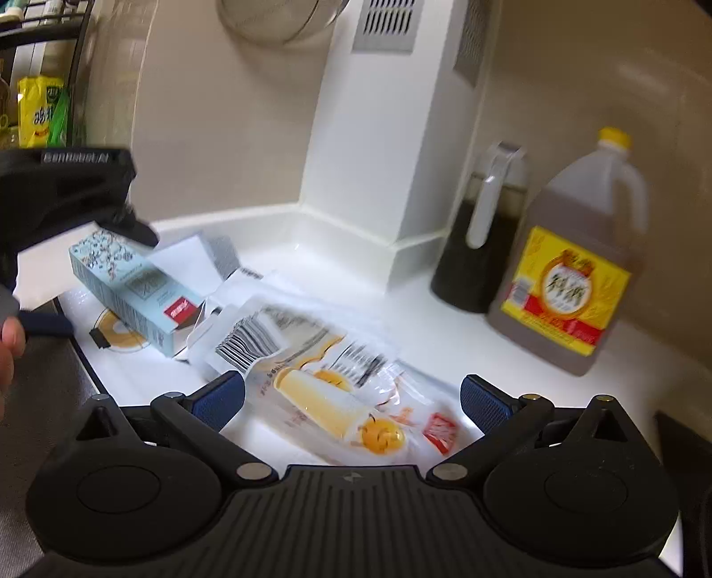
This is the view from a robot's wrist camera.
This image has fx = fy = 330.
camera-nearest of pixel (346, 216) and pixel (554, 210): pixel (554, 210)
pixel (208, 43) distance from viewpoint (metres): 0.218
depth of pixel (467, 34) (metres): 0.272
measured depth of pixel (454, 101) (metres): 0.319
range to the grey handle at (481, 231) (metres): 0.311
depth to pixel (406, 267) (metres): 0.385
